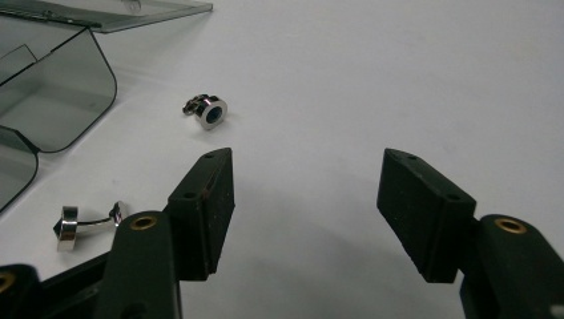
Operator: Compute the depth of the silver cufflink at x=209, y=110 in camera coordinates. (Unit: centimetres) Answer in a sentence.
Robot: The camera is 15.0 cm from the silver cufflink at x=209, y=110.
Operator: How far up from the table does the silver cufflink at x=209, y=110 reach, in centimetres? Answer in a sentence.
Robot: It stands 1.7 cm high.
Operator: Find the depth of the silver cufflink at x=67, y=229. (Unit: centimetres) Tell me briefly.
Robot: Maybe 11.2 cm.
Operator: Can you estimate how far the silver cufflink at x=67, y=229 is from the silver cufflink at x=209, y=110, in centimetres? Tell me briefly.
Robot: 8.0 cm
